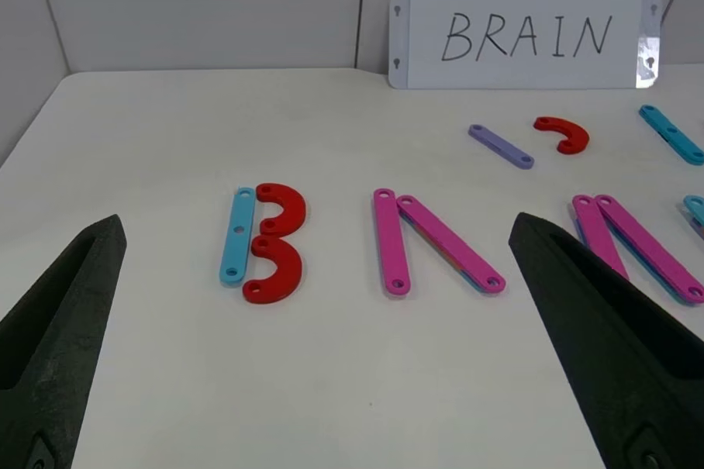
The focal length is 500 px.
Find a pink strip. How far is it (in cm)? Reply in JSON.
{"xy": [663, 263], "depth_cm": 38.5}
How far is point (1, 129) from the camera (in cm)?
53.4
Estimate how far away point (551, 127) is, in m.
0.53
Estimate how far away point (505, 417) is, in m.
0.31
